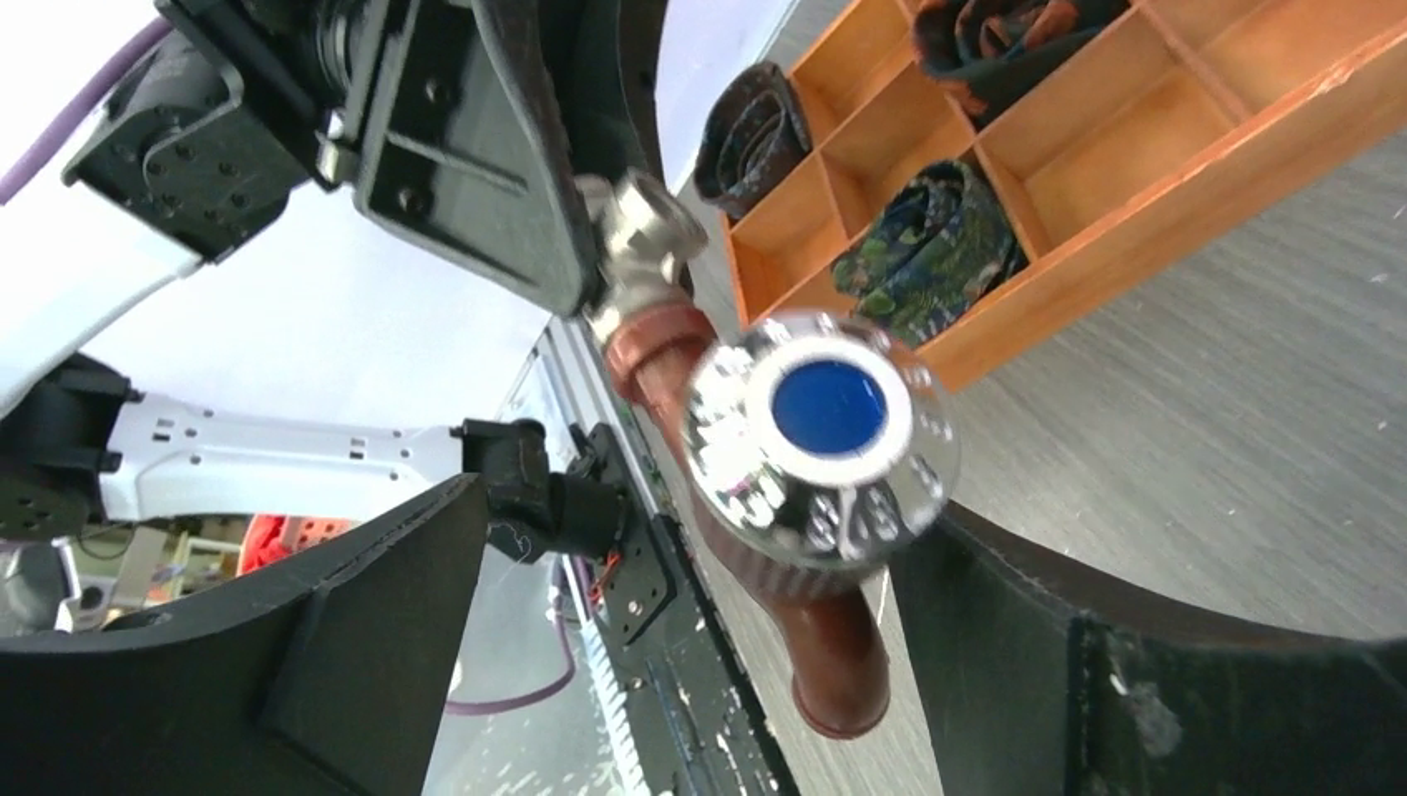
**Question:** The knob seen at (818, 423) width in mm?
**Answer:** 39 millimeters

